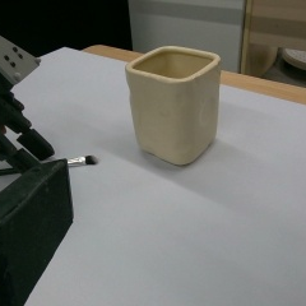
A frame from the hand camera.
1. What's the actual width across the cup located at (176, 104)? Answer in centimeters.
About 9.6 cm
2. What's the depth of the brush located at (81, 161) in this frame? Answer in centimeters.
About 33.6 cm
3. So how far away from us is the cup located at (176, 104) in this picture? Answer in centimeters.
About 25.9 cm
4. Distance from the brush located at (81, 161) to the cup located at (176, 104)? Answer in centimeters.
About 14.9 cm
